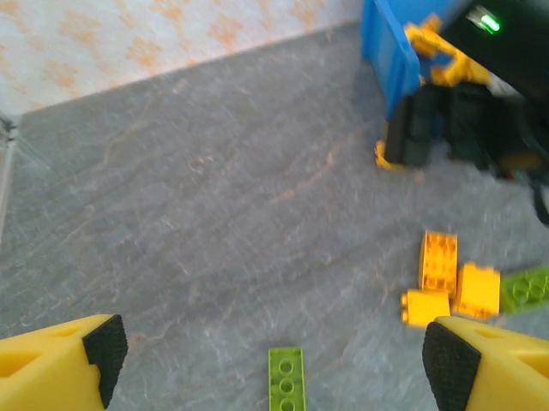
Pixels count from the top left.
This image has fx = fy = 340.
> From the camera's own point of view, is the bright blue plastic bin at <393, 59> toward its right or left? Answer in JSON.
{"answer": "right"}
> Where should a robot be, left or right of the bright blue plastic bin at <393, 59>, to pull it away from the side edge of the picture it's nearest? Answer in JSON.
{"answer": "left"}
